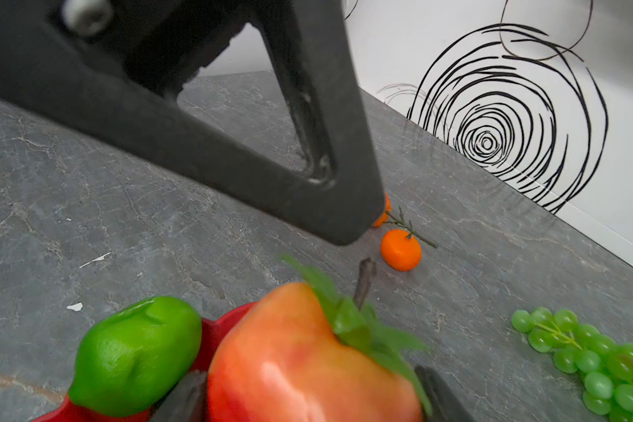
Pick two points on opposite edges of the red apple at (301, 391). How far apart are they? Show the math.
Real size ≈ 5.0 cm
Edges: (207, 391), (415, 391)
Apparent size = 415 − 207 = 208 px
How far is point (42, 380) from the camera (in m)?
0.23
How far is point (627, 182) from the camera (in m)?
0.46
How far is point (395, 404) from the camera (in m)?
0.07
